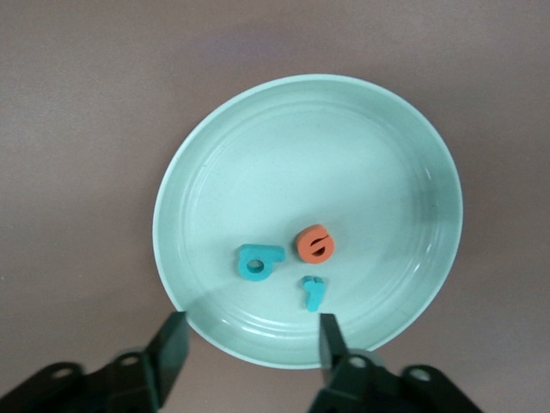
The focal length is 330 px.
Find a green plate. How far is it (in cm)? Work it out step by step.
Position in the image: (216, 172)
Opposite edges: (158, 269), (457, 171)
Size in the image = sqrt((457 - 158)^2 + (269 - 171)^2) = 315 px
Real size: about 19.5 cm
Distance = focal length * real size / size in the image = 330 * 19.5 / 315 = 20.4 cm
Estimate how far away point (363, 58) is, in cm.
20.6
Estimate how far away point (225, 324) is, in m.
0.234
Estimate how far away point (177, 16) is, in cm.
18.9
